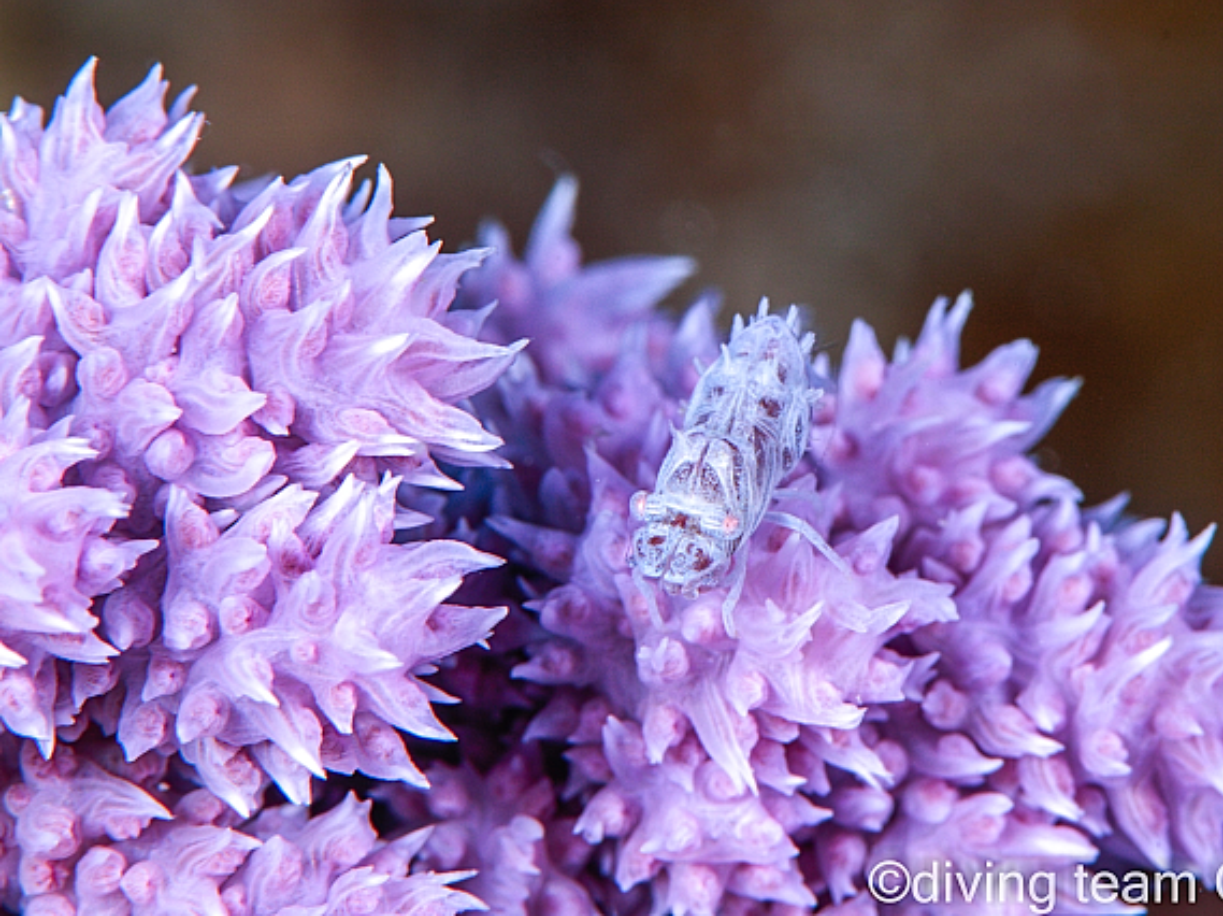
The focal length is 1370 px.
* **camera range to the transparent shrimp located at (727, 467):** 0.044 metres.
